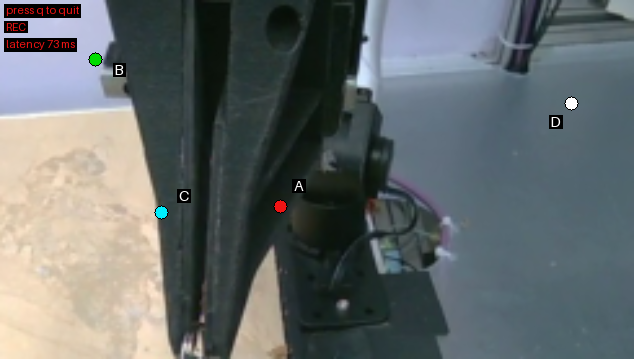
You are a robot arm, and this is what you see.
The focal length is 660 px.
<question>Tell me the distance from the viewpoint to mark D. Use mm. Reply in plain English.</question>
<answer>About 762 millimetres from the camera.</answer>
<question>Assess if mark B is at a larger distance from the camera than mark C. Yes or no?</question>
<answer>yes</answer>
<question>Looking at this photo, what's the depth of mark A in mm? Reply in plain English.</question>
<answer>The depth is 174 millimetres.</answer>
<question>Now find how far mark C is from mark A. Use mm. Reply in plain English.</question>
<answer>The distance is about 36 millimetres.</answer>
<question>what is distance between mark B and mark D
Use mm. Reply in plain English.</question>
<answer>It comes to 531 millimetres.</answer>
